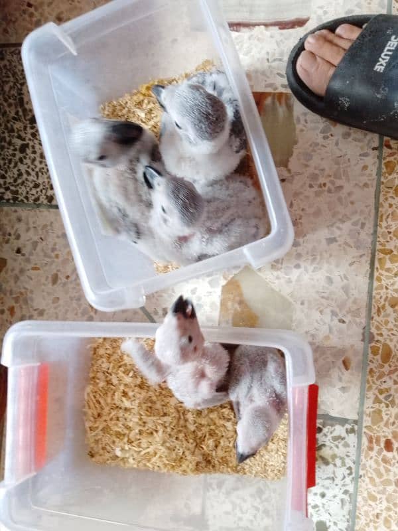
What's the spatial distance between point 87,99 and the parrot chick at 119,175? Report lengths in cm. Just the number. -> 11.2
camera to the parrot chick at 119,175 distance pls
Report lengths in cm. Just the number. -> 75.6
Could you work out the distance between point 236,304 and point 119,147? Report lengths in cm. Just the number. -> 18.9
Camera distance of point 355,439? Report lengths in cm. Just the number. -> 78.1
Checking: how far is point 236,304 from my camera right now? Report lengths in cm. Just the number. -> 81.5
